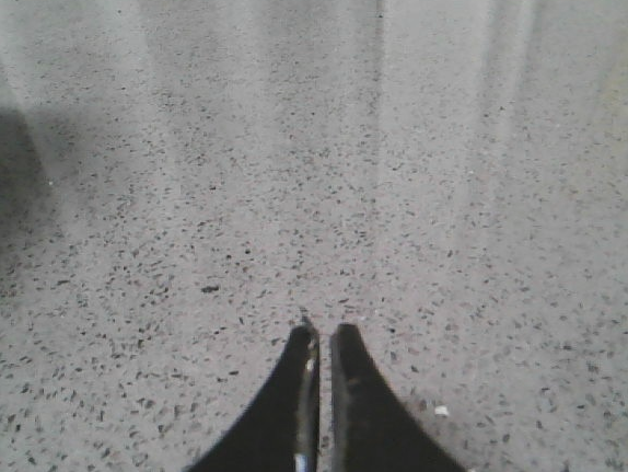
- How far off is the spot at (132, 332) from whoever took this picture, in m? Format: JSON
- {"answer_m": 0.18}
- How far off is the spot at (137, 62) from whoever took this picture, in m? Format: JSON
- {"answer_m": 0.37}
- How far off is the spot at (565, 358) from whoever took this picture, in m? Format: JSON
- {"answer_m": 0.16}
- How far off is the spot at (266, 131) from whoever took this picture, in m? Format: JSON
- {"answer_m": 0.28}
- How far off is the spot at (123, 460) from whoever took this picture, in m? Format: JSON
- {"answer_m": 0.14}
